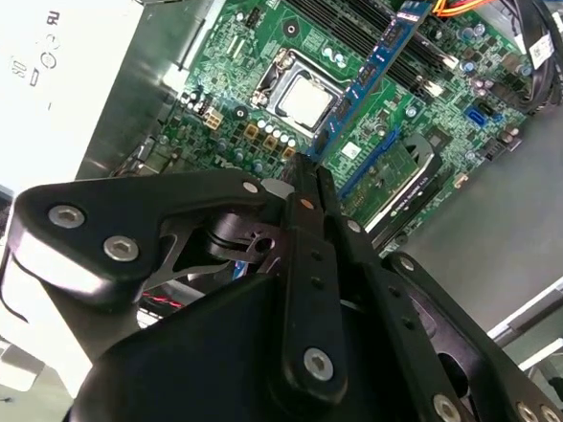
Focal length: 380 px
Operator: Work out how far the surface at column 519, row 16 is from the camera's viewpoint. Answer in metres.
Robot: 0.206 metres
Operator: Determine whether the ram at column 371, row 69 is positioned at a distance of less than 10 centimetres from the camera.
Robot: no
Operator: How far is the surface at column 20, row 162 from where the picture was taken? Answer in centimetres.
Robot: 17.9 centimetres
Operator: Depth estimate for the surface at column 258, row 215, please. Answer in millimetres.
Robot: 118 millimetres
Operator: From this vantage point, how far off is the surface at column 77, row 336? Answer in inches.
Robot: 2.7 inches
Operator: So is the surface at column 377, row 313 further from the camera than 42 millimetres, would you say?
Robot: yes
